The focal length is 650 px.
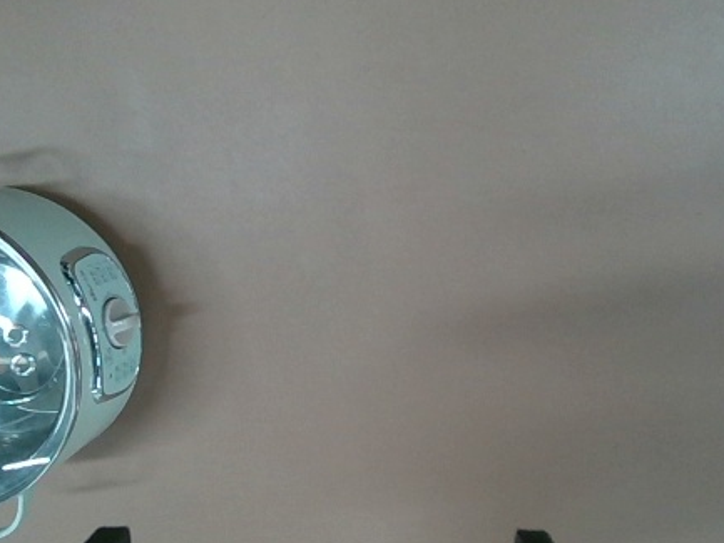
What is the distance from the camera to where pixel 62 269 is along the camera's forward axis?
48.0cm

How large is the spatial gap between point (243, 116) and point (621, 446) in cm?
45.1

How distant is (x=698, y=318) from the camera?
566mm

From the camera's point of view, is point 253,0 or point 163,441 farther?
point 163,441

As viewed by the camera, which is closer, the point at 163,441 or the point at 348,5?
the point at 348,5

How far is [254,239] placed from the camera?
0.577 meters

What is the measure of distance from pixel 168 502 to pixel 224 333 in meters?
0.184

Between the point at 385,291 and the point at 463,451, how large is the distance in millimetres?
169

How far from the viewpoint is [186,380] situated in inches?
23.63

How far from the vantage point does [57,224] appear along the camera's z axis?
1.720 ft

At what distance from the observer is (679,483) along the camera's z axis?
23.19 inches

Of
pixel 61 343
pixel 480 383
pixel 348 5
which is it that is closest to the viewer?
pixel 61 343

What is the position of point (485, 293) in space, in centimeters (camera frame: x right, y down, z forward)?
(10.9, 2.0, 57.3)

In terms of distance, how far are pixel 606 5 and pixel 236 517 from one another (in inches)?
22.09

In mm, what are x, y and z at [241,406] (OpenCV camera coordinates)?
(-113, 127, 601)

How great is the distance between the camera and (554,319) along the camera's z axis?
573 mm

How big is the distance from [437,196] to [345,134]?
9.4 centimetres

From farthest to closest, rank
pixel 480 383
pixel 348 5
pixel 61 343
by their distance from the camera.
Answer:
1. pixel 480 383
2. pixel 348 5
3. pixel 61 343

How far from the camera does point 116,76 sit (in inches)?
22.18

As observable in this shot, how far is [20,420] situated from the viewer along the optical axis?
1.753 feet

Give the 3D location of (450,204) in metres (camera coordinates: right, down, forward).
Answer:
(0.076, -0.057, 0.564)

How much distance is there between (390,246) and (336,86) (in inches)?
5.59

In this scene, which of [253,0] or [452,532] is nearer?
[253,0]
